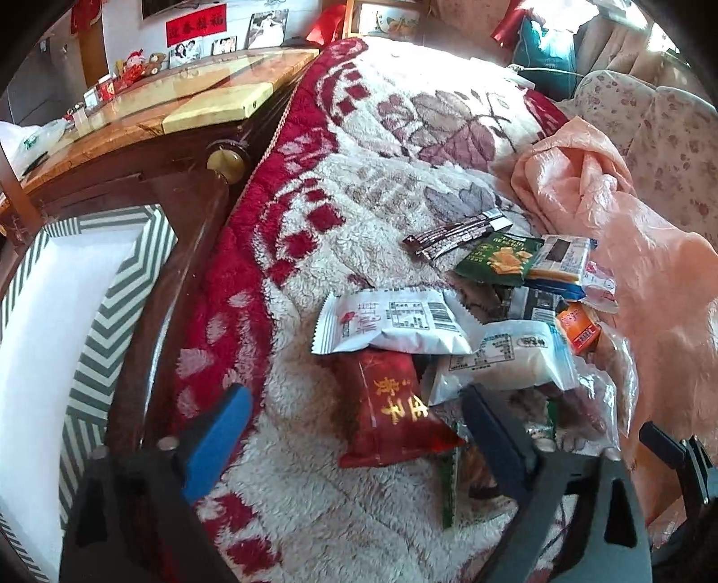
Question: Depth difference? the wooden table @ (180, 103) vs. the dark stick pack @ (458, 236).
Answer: 130 millimeters.

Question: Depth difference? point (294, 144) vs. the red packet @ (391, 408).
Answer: 179 millimeters.

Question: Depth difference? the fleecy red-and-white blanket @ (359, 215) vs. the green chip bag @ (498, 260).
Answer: 33 millimeters.

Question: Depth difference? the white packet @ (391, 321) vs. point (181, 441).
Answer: 66 millimeters.

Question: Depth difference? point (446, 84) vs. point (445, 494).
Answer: 170 millimeters.

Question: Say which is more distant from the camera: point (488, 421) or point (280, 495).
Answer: Point (280, 495).

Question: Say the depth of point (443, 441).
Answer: 99 millimeters.

